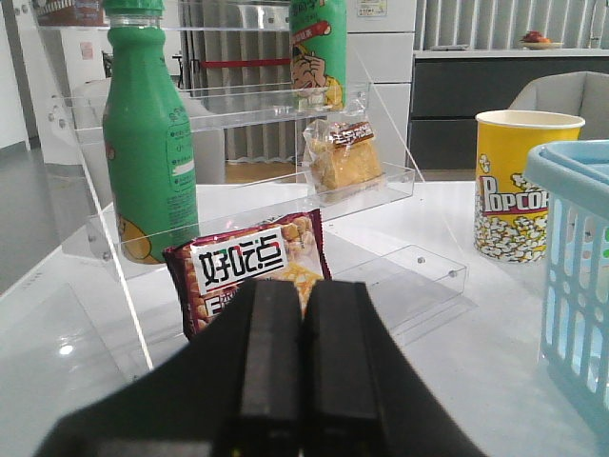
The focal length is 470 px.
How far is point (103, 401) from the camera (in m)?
0.067
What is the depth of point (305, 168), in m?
0.536
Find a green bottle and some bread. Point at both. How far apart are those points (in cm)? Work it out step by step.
Green bottle: pixel (147, 143), depth ≈ 34.5 cm
Bread: pixel (344, 157), depth ≈ 49.2 cm
Gap across the image ≈ 15.8 cm
Depth gap = 49.2 − 34.5 = 14.7 cm
Straight-line distance = √(gap across the image² + depth gap²) = √(15.8² + 14.7²) = 21.6 cm
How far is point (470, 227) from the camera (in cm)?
70.9
